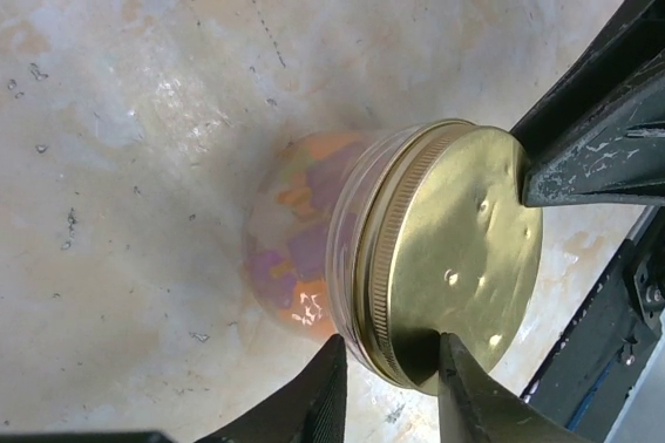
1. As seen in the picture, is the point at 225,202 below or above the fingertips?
above
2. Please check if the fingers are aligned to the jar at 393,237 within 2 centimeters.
nope
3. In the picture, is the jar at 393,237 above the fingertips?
yep
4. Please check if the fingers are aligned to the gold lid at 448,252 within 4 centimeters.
yep
